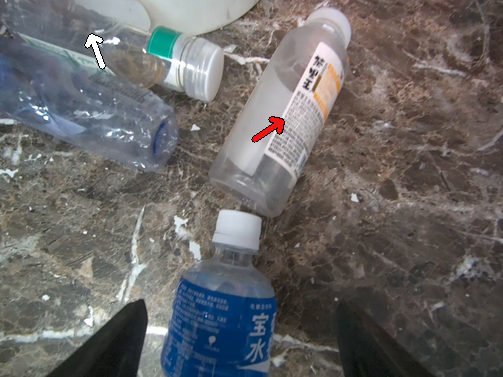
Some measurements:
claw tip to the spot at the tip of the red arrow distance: 10.2 cm
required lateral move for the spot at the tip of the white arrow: Left
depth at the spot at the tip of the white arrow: 15.4 cm
